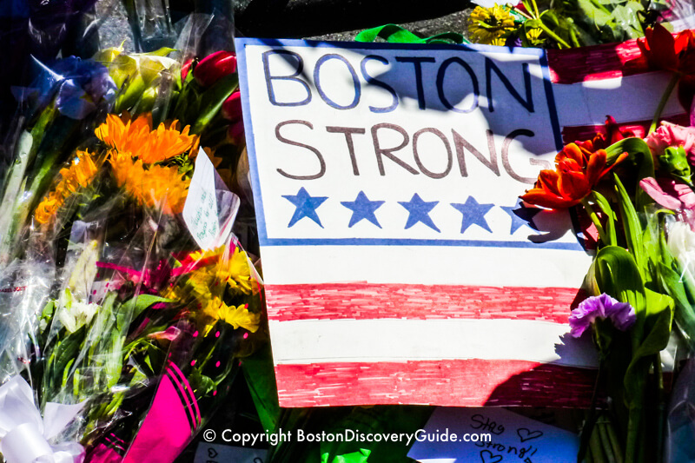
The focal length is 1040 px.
open gripper how much for the white paper with handwriting at (208, 205)? [meters] Just the number.

0.08

The green ribbon vs the handwritten note at (494, 439), which is nearer the lens?

handwritten note

distance the green ribbon at (407, 36) and the white paper with handwriting at (208, 205)
[meters] Just the number.

0.55

real length of the white paper with handwriting at (208, 205)? [meters] Just the number.

0.14

